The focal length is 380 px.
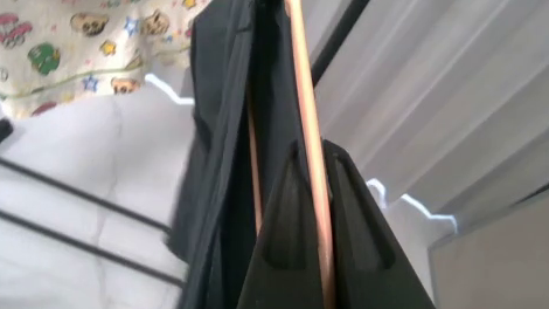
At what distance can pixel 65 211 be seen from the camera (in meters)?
1.08

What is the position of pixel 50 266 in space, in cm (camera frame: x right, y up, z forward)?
(-58.8, -29.4, 98.6)

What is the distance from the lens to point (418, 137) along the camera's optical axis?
139.0 cm

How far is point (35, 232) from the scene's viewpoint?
1.02 meters

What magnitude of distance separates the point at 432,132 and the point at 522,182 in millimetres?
441

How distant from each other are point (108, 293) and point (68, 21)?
74.4cm

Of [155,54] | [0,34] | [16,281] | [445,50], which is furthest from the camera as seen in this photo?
[445,50]

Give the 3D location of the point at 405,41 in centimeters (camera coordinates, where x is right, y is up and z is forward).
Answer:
(40.6, 34.7, 115.0)

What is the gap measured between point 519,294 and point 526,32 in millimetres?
815

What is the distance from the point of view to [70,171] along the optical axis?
1.16m

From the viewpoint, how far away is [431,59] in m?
1.17

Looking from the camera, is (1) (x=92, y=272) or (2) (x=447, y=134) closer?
(1) (x=92, y=272)

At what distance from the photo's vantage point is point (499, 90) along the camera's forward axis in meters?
1.18

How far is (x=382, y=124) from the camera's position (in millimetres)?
1391

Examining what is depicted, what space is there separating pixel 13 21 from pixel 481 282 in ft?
4.92

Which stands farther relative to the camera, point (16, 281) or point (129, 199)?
point (129, 199)

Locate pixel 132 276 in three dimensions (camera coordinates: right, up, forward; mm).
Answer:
(-394, -341, 1045)

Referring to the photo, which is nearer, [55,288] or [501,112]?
[55,288]

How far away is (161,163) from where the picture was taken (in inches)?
51.23

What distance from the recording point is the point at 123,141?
50.88 inches

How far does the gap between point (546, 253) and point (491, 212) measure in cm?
42.6

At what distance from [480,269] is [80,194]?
138.5 cm

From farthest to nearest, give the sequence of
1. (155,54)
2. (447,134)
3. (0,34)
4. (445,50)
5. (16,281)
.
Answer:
(447,134), (445,50), (16,281), (155,54), (0,34)
